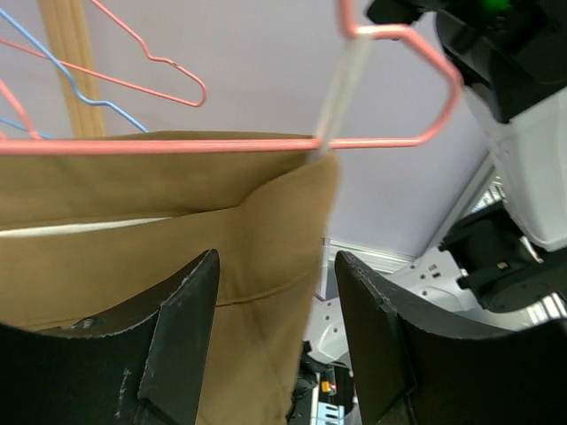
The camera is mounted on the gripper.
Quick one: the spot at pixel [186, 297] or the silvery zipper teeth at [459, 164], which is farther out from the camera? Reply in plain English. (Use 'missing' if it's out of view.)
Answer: missing
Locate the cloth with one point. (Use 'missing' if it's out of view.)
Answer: [177, 230]
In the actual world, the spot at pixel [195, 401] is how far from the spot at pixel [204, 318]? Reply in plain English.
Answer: A straight line from the spot at pixel [195, 401] to the spot at pixel [204, 318] would be 26 mm long.
